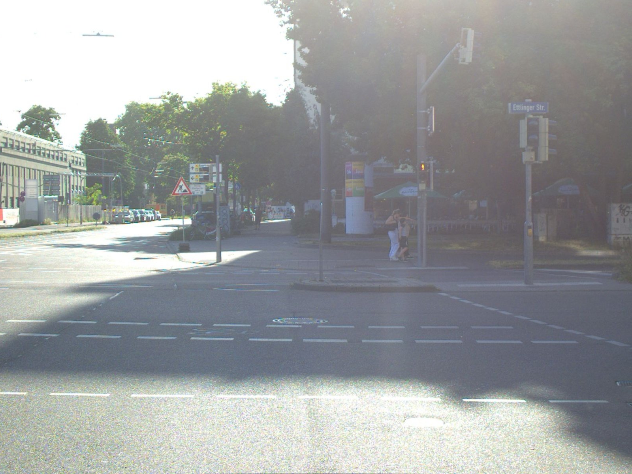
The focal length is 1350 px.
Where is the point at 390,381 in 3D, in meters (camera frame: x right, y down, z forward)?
(0.71, 1.36, 12.83)

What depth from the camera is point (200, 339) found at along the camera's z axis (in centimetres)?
1635

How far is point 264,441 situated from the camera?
9419mm

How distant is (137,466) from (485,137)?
123 feet

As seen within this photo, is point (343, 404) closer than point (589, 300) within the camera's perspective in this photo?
Yes

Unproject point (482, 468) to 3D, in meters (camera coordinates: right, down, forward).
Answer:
(1.04, 1.45, 8.52)

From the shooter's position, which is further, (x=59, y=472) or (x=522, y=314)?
(x=522, y=314)

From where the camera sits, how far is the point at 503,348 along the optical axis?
15844 mm

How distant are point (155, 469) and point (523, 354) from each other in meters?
7.88

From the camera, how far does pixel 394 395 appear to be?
38.6 ft

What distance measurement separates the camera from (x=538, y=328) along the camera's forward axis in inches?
719

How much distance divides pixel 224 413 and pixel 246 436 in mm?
1118

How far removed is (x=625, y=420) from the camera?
10602mm

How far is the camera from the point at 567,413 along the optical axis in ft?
35.6

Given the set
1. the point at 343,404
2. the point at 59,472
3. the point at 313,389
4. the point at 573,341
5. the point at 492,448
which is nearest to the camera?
the point at 59,472

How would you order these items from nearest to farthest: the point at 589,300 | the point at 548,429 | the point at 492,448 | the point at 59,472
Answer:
1. the point at 59,472
2. the point at 492,448
3. the point at 548,429
4. the point at 589,300

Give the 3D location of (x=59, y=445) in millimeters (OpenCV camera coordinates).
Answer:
(-1718, 1386, 9049)

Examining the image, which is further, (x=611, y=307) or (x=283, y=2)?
(x=283, y=2)

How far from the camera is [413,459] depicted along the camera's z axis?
8.87 m

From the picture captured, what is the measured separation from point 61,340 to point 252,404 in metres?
5.44

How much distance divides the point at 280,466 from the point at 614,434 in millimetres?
2826

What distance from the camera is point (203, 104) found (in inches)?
3043

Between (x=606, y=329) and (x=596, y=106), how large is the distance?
25673 millimetres
